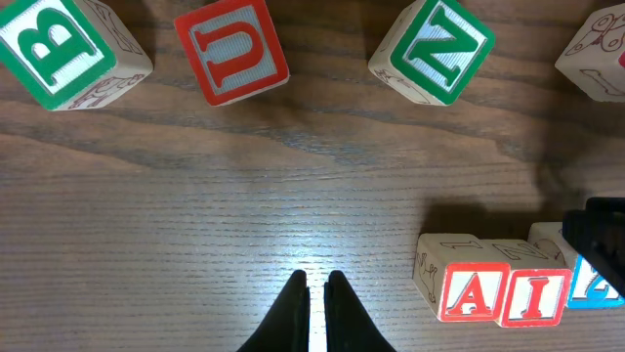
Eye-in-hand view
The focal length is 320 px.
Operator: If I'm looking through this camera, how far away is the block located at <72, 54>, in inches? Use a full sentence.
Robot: From where the picture was taken, the block located at <72, 54> is about 4.0 in away.
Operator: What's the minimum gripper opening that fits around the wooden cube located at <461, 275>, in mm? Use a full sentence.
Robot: The wooden cube located at <461, 275> has a width of 42 mm.
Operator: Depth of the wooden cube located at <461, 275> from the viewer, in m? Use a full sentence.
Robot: The range from the camera to the wooden cube located at <461, 275> is 0.135 m.
